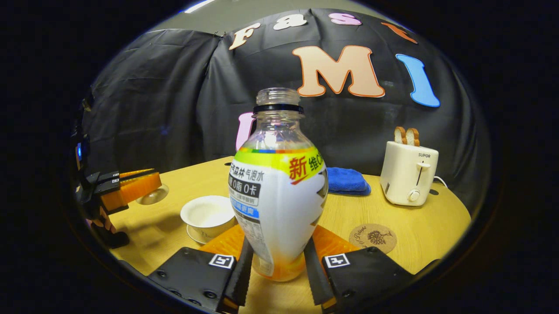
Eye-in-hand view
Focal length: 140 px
Can you tell how far the spot at (312, 160) is from the camera?
Options: 7 cm | 3 cm
Answer:
7 cm
How distant is the spot at (264, 249) from the spot at (184, 165)?
Options: 337 cm | 88 cm | 172 cm
Answer:
88 cm
How far is the spot at (201, 114) from where the picture was taken?
Options: 75 cm | 47 cm
Answer:
75 cm
Tell me the distance from the viewpoint to the spot at (184, 165).
Options: 73 cm | 36 cm
Answer:
73 cm
